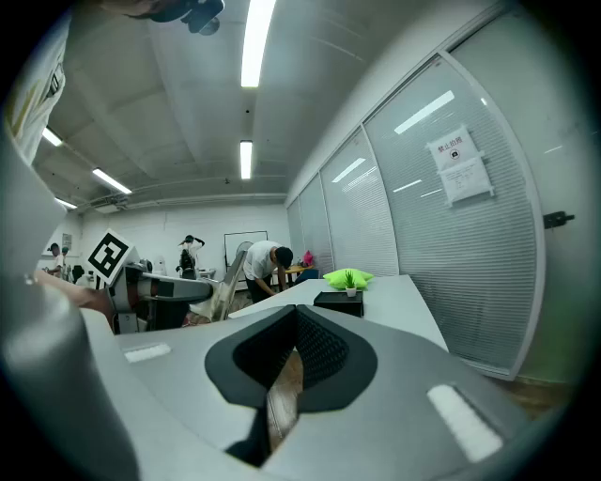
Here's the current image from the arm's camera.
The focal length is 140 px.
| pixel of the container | x=337, y=301 |
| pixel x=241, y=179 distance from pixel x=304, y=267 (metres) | 3.10 |
